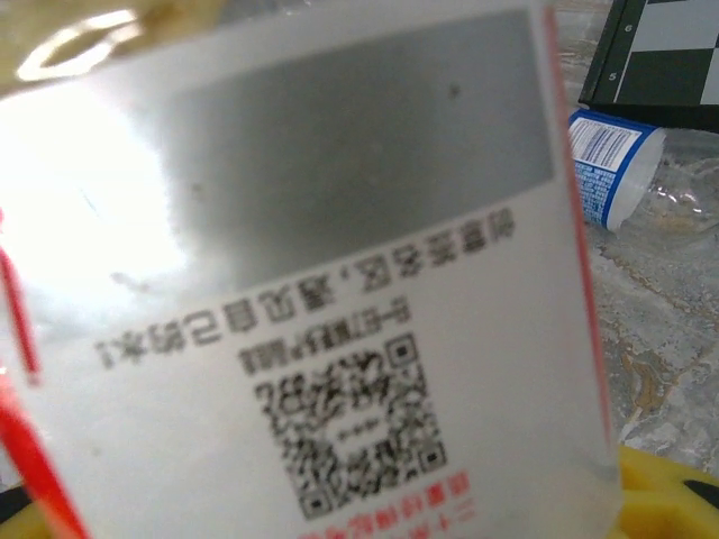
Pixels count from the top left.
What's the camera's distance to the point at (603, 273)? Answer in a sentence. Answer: The distance between the lens and the point at (603, 273) is 252mm.
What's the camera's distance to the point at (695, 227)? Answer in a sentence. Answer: The distance between the lens and the point at (695, 227) is 242mm.
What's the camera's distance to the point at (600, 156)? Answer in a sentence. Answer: The distance between the lens and the point at (600, 156) is 221mm.
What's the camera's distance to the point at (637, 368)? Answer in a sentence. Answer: The distance between the lens and the point at (637, 368) is 224mm.
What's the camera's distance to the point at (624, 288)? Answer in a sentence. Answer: The distance between the lens and the point at (624, 288) is 244mm.
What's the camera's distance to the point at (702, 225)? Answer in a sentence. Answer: The distance between the lens and the point at (702, 225) is 241mm.
